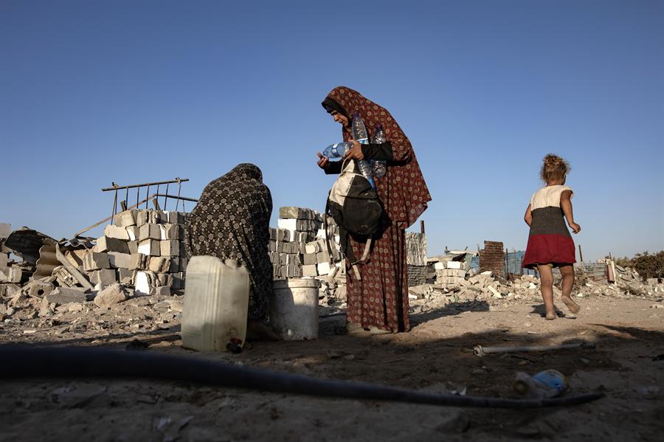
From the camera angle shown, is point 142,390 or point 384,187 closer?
point 142,390

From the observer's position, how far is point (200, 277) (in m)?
3.80

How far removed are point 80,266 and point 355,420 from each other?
11.1 metres

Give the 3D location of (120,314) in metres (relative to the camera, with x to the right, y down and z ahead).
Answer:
(-3.22, 1.43, 7.23)

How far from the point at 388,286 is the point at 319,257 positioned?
10.5 meters

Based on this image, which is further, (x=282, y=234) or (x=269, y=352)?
(x=282, y=234)

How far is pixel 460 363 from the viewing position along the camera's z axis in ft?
10.5

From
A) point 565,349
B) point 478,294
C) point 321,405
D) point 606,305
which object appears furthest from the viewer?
point 478,294

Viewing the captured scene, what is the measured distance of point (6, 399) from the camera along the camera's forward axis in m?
2.12

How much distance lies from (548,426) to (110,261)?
11.1 metres

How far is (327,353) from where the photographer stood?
3.60 meters

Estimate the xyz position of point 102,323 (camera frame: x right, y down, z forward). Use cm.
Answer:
(-307, 137, 634)

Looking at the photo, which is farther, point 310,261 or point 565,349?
point 310,261

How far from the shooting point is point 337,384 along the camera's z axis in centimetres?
203

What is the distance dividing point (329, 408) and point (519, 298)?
10.2 meters

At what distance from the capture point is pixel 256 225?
4.36 meters

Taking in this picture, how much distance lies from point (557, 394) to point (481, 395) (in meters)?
0.37

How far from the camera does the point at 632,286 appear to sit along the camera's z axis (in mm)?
13977

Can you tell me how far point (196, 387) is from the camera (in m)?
2.51

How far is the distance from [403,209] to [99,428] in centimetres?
362

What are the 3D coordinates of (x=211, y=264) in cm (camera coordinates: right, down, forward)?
(-97, 35, 380)

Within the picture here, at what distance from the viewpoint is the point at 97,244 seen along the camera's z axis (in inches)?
453

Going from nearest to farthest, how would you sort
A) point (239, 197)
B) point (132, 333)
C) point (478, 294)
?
point (239, 197) < point (132, 333) < point (478, 294)
